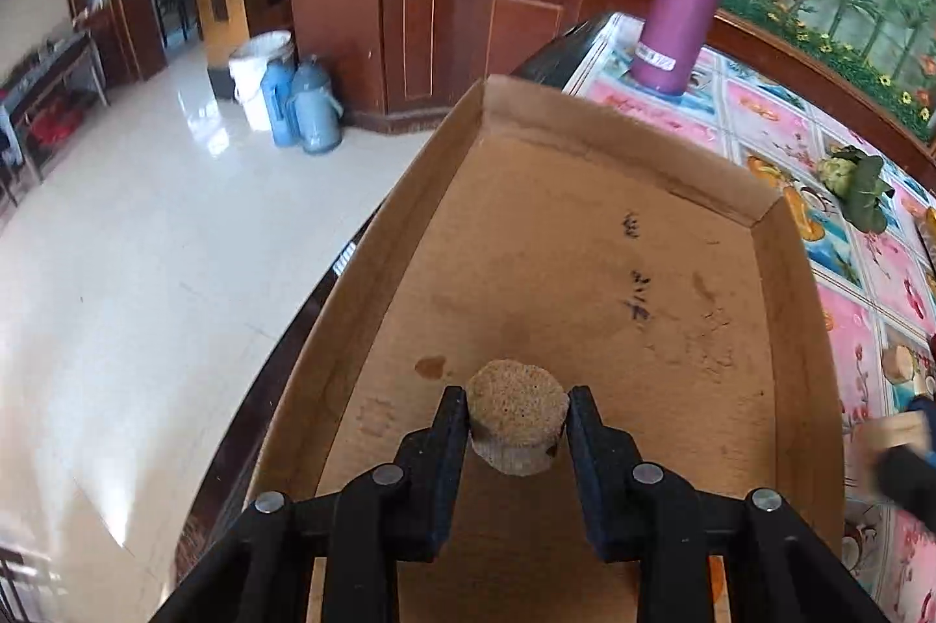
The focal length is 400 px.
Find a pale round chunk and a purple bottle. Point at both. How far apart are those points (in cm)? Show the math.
Pale round chunk: pixel (518, 405), depth ≈ 11.0 cm
Purple bottle: pixel (666, 62), depth ≈ 31.6 cm
Gap across the image ≈ 28.8 cm
Depth gap = 31.6 − 11.0 = 20.6 cm
Distance = √(gap across the image² + depth gap²) = √(28.8² + 20.6²) = 35.4 cm
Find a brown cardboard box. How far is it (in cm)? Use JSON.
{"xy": [553, 232], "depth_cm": 19.4}
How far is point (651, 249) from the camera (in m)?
0.20
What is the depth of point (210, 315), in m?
0.92
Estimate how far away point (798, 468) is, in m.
0.14
